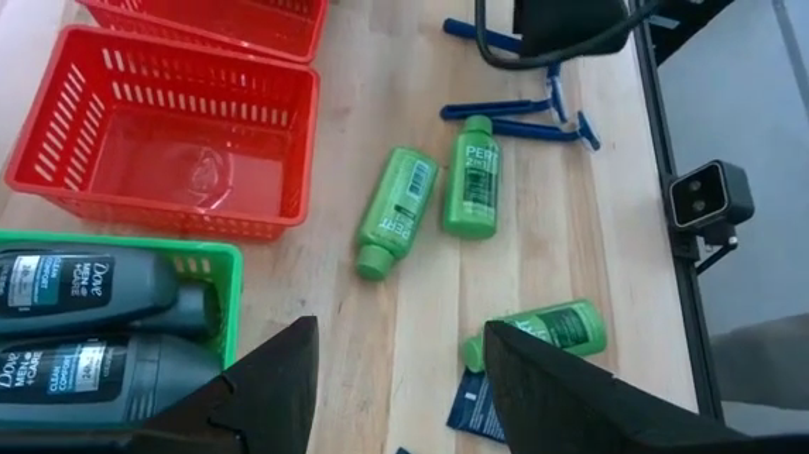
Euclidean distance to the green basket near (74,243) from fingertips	18.5 centimetres
